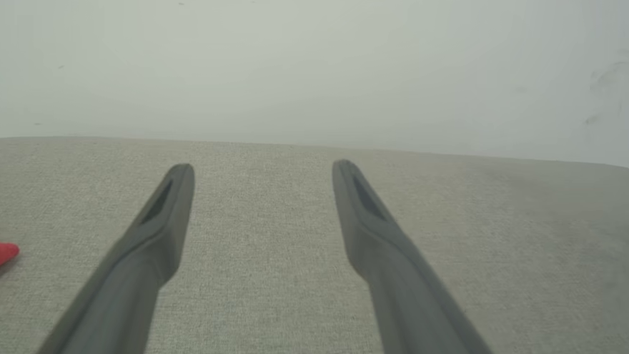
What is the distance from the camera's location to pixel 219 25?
1.835 ft

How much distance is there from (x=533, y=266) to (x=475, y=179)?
0.517ft

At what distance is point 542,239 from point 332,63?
416 millimetres

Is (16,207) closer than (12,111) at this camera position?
Yes

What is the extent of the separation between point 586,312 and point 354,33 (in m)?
0.492

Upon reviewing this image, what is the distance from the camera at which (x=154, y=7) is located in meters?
0.526

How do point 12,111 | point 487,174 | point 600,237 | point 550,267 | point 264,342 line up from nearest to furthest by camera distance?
point 264,342 < point 550,267 < point 600,237 < point 487,174 < point 12,111

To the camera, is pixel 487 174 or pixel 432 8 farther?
pixel 432 8

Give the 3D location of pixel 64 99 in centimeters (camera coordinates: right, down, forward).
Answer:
(-45.2, -13.8, 57.9)

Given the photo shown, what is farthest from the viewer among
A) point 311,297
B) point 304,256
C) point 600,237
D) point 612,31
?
point 612,31

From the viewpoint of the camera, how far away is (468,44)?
25.74 inches

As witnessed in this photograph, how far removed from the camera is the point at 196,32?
55.9 centimetres

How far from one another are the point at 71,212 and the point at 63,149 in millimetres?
156

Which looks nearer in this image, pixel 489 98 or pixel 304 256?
pixel 304 256

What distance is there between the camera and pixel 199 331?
23.3 cm

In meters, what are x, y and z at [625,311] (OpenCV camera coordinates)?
(0.256, 0.111, 0.312)

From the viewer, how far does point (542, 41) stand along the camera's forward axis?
0.676 meters

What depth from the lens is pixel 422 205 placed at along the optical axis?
1.303ft

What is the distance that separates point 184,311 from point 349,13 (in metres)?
0.529

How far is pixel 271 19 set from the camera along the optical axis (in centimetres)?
56.9

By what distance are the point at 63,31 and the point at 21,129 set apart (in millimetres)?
217

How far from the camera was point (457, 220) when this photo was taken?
383mm

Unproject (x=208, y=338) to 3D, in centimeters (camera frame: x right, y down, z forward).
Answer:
(-6.9, 10.5, 23.0)
